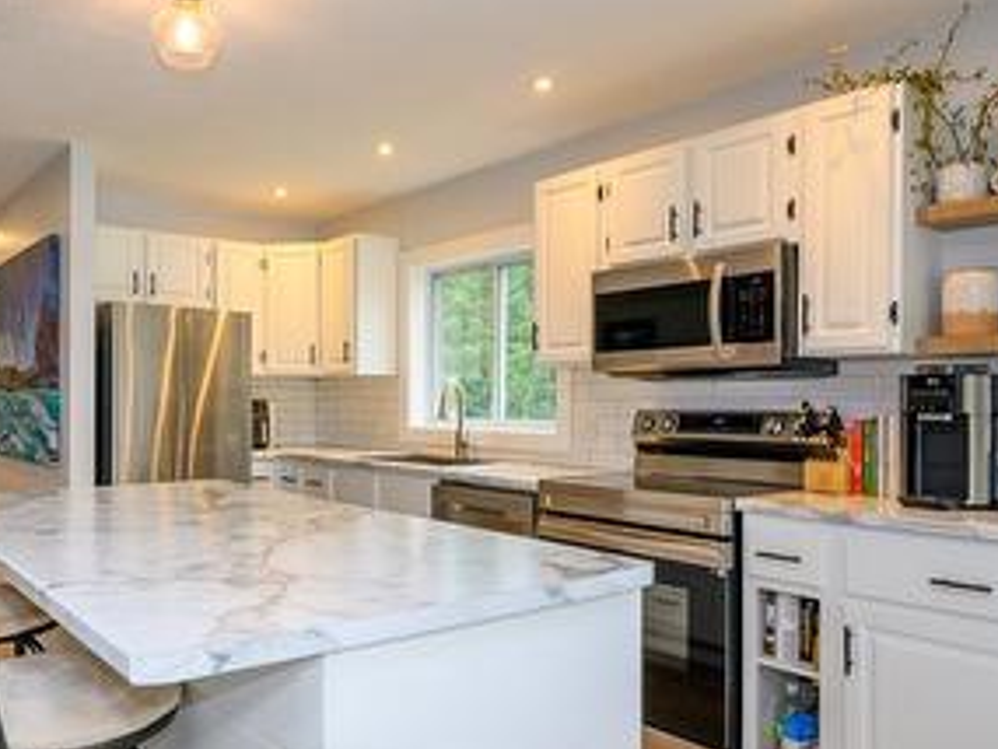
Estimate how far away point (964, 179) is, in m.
2.586
